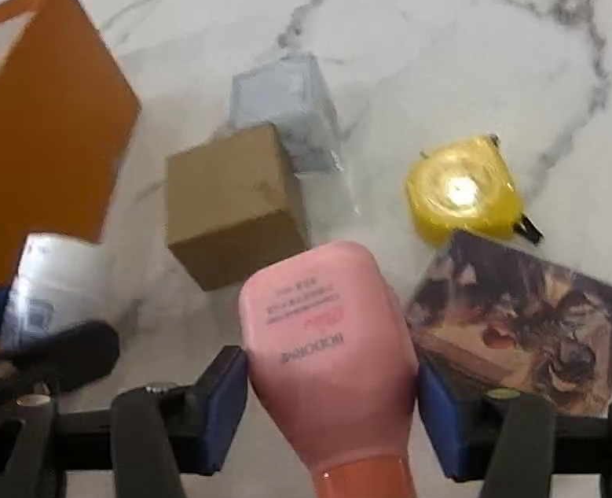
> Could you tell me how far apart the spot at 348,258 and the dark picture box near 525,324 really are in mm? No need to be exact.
95 millimeters
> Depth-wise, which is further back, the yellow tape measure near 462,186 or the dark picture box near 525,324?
the yellow tape measure
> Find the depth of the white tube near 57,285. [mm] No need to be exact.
166 millimeters
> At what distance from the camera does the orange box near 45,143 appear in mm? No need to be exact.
289 millimeters
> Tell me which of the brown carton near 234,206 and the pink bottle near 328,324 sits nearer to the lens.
the pink bottle
